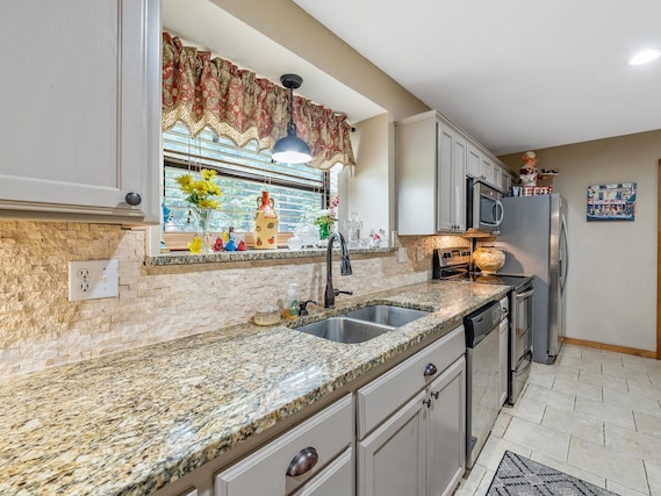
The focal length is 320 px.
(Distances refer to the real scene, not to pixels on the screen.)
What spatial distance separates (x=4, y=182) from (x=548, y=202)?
373 centimetres

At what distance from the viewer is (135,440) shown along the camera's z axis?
0.60 meters

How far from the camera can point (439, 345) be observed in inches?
54.0

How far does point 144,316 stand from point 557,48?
2579mm

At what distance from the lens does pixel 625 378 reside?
2.77 metres

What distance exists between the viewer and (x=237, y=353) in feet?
3.46

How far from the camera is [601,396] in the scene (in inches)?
97.1

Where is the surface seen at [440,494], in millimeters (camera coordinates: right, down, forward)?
(504, 1119, 1429)

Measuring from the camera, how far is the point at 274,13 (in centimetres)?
148

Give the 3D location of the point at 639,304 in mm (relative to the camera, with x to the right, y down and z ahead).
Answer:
(3325, 611, 3300)

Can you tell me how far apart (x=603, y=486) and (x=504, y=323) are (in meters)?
0.93

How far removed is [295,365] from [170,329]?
55 cm

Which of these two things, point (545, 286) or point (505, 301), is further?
point (545, 286)

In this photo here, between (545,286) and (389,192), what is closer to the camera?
(389,192)

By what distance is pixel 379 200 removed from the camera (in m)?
2.29

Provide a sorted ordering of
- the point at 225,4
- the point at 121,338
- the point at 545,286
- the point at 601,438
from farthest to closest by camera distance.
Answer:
the point at 545,286, the point at 601,438, the point at 225,4, the point at 121,338

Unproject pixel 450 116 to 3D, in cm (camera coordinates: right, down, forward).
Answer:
(112, -123, 293)

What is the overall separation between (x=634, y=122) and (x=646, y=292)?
1.76m

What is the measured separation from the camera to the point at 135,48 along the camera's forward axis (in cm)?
80

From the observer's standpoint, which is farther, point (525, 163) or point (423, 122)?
point (525, 163)

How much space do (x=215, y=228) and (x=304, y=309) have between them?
0.61 m

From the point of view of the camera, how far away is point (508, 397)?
2.37 meters

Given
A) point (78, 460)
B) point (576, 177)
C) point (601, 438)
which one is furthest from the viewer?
point (576, 177)
